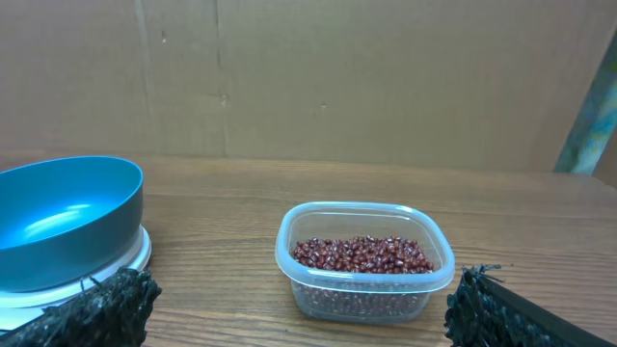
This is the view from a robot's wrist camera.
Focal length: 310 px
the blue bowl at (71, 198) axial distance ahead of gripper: 9.7 inches
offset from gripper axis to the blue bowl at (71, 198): 11.0 inches to the left, then 4.3 inches down
